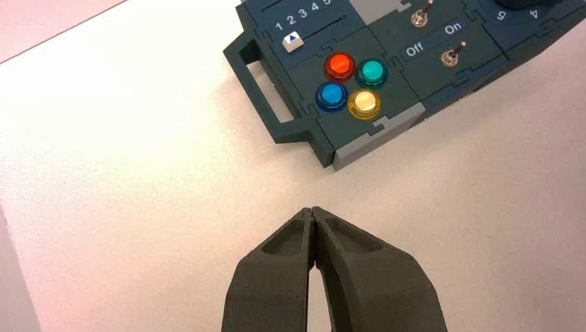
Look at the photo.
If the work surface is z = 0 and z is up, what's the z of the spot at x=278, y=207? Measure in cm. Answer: About 0.0 cm
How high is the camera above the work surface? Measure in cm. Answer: About 37.3 cm
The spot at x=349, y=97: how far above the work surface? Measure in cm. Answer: About 8.5 cm
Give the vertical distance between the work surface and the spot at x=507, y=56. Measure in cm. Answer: About 8.4 cm
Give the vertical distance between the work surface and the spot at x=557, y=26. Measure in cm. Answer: About 8.5 cm
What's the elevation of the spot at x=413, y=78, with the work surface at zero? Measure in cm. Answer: About 8.5 cm
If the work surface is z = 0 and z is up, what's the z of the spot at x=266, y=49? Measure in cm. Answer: About 8.4 cm
